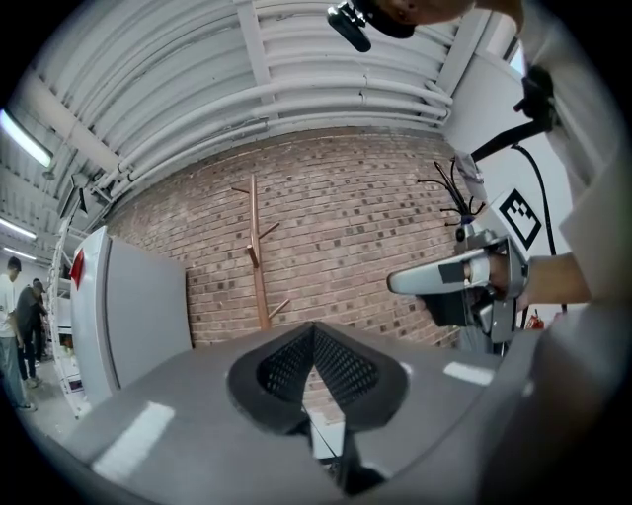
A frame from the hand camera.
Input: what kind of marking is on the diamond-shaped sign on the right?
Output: it has a blocky black and white pattern, like a printed marker code.
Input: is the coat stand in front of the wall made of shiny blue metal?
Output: no, it's brown and looks like wood.
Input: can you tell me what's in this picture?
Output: it's a fisheye view of an indoor workspace with a brick wall, a wooden coat stand, white pipes along the ceiling, a person holding a gripper device on the right and a couple of people standing far off on the left.
Input: How much distance separates the camera from the point at (188, 301), in cm? Leave out the unit.
Output: 76.5
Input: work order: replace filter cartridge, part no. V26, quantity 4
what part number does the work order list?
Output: V26
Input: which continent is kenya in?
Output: kenya is in africa.
Input: How far back from the lens is the point at (259, 264), in cm? Leave out the unit.
Output: 47.8
